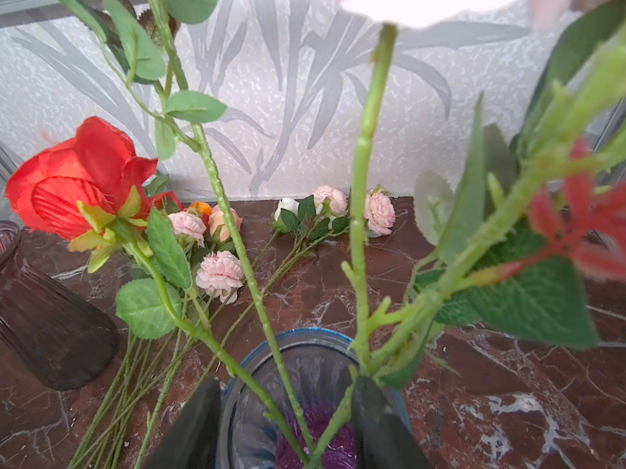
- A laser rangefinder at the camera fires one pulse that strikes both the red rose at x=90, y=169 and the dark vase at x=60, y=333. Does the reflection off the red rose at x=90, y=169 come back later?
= no
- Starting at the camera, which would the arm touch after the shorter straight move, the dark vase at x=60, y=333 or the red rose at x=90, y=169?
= the red rose
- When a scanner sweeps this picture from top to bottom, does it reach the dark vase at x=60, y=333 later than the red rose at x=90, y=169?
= yes
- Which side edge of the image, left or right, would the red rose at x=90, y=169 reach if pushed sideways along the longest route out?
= right
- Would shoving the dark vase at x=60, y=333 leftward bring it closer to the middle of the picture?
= no
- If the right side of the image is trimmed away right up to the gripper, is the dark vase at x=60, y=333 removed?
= no
